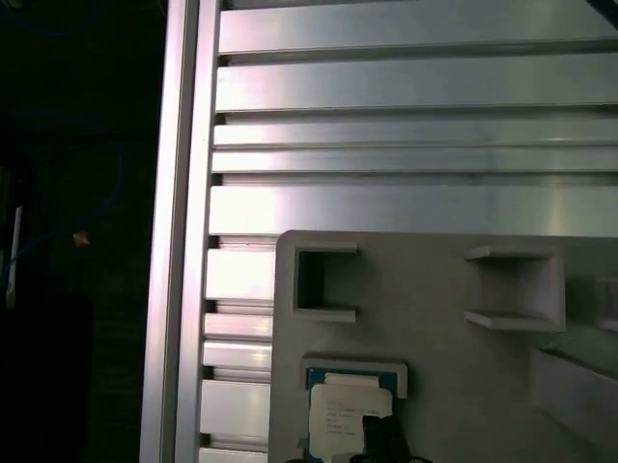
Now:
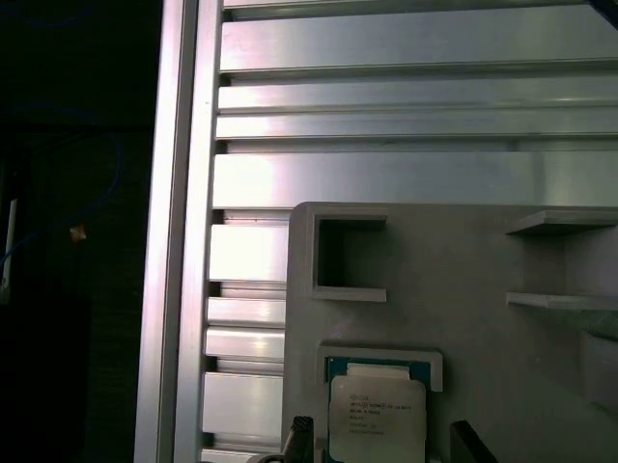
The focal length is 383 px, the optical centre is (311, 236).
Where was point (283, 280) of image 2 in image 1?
[272, 299]
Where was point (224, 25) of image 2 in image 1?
[219, 70]
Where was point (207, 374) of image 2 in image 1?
[204, 382]
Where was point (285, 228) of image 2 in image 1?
[273, 253]
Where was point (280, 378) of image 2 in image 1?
[268, 385]
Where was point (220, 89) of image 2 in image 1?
[216, 127]
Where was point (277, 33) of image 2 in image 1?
[268, 77]
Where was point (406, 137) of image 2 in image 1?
[381, 172]
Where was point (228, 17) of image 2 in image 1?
[223, 62]
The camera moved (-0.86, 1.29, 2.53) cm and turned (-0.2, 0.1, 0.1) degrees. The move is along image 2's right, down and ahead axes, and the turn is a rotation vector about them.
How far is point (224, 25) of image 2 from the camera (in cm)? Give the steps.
Match in image 1: (219, 70)
Lens distortion: small
Corrected for the turn = (219, 70) rotated by (0.2, -0.1, -0.1) degrees = (218, 69)
Shift in y = 69 - 25 = 44 px
Pixels from centre = 69 - 236 = -167 px
Depth = (focal length * move down - pixels from centre * move ahead) / shift = (383 * 1.29 - (-167) * 2.53) / 44 = (494.07 - (-422.51)) / 44 = 916.58 / 44 = 20.8 cm
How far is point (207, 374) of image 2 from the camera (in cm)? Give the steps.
Match in image 1: (204, 382)
Lens distortion: small
Corrected for the turn = (204, 382) rotated by (0.2, -0.1, -0.1) degrees = (204, 381)
Shift in y = 381 - 374 = 7 px, too small to triangulate
Estimated depth: about 19.9 cm
